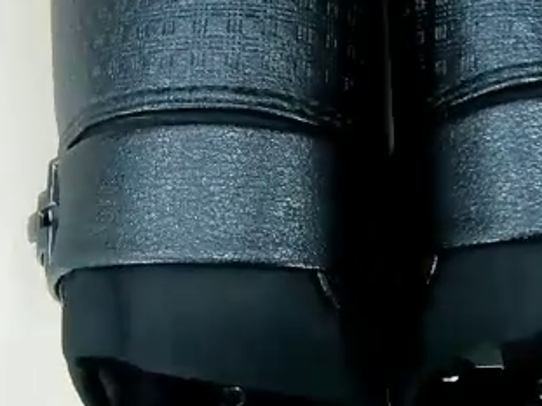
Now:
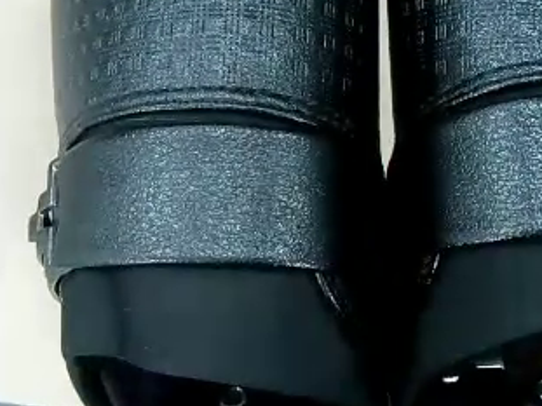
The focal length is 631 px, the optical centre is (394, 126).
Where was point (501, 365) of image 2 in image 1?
moved
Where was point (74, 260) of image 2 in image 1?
on the gripper
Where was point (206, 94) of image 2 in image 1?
moved
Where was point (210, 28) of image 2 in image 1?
moved
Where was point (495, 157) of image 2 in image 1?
moved
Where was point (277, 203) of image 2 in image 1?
moved
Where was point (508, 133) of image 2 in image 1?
moved
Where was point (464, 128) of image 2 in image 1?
moved
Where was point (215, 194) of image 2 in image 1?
moved
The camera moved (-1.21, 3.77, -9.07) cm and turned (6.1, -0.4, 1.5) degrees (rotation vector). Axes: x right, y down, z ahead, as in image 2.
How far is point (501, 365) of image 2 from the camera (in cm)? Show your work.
Match in image 1: it moved, so can't triangulate
Estimated depth ≈ 10.1 cm
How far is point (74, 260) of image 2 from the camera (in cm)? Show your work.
Match in image 1: it moves with the camera, so can't triangulate
Estimated depth ≈ 9.3 cm
